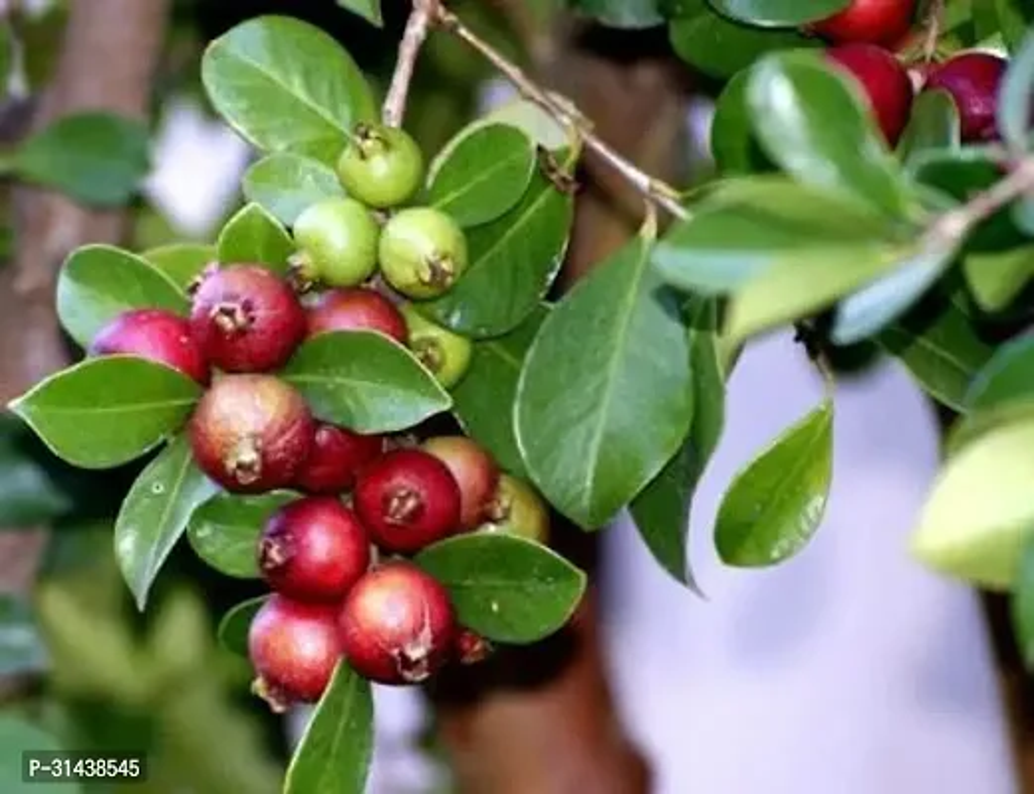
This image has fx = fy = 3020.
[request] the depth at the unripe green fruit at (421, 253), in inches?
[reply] Approx. 27.4 in.
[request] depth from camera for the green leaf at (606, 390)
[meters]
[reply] Approx. 0.705 m.
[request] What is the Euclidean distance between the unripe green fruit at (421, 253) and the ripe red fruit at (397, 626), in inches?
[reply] Approx. 3.4 in.
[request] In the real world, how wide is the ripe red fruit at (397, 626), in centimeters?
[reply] Approx. 2.7 cm.
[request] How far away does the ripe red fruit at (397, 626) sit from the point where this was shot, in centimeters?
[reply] Approx. 68.1 cm.
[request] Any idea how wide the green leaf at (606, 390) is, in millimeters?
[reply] Approx. 40 mm.
